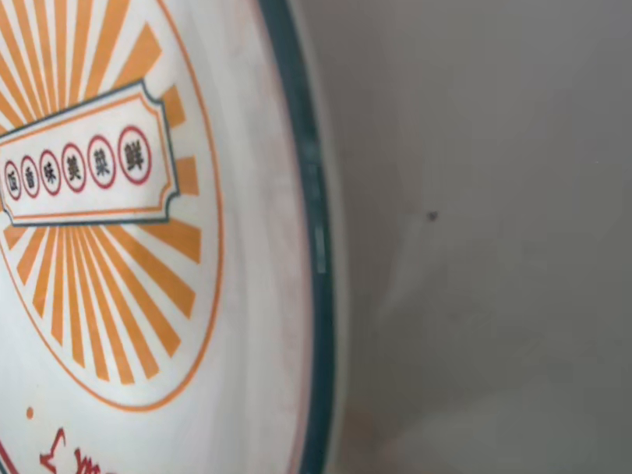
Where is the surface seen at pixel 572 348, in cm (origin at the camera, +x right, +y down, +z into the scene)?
(2.9, 1.3, 7.8)

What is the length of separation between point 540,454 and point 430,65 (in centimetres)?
5.1

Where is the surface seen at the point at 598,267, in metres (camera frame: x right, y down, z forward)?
(0.031, 0.003, 0.074)

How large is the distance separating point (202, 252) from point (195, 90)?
0.031m

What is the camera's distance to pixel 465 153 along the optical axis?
0.253ft

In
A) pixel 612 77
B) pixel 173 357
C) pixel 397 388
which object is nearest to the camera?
pixel 612 77

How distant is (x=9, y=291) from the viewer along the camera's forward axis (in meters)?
0.175

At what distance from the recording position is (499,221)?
0.078 meters

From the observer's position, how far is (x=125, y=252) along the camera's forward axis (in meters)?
0.122

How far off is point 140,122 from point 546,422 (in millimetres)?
83

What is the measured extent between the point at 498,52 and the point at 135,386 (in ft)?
0.358

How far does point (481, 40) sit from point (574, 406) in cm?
4.4

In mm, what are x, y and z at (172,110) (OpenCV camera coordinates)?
(-28, -23, 99)

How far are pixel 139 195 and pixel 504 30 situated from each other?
0.076m

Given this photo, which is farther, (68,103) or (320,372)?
(68,103)

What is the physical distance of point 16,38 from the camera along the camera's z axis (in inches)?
5.13

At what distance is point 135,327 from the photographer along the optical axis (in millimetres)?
127

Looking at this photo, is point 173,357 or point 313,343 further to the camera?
point 173,357

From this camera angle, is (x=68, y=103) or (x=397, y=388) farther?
(x=68, y=103)

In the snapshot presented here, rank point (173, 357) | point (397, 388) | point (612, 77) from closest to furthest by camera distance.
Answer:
point (612, 77) → point (397, 388) → point (173, 357)

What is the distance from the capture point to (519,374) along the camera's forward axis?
8.2cm

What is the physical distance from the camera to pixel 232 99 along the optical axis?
87mm

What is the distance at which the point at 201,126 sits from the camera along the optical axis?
9.5cm
